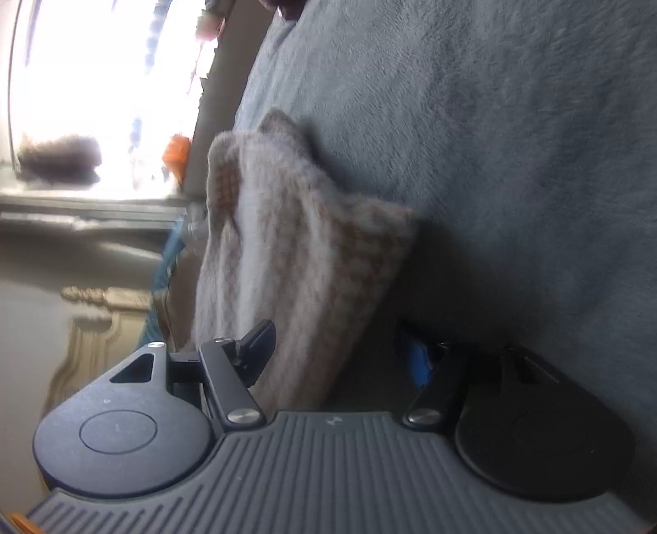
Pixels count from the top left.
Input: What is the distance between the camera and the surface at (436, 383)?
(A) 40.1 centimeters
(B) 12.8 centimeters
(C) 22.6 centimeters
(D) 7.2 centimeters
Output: D
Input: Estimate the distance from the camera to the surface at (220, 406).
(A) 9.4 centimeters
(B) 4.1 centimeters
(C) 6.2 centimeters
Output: C
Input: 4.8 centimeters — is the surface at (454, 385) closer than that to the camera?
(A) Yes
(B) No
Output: B
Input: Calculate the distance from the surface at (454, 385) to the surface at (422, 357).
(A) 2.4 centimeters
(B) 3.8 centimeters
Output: A
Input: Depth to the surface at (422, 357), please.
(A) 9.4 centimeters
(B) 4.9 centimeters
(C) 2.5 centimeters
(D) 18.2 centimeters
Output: A
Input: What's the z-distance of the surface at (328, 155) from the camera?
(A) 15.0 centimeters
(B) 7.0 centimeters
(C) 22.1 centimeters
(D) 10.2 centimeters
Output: C
